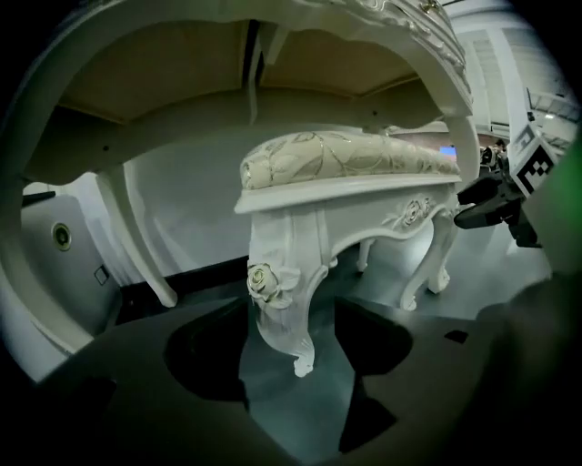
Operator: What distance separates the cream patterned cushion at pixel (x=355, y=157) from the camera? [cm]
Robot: about 7.8 centimetres
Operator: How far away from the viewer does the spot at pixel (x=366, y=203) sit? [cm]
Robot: about 9.9 centimetres
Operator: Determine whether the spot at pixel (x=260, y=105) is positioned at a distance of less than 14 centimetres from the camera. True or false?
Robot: false
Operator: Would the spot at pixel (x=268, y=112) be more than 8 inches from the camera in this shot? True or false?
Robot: true
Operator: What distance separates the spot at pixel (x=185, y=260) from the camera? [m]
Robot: about 0.440 metres
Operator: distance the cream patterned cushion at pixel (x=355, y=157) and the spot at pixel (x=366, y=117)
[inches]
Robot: about 19.9 inches
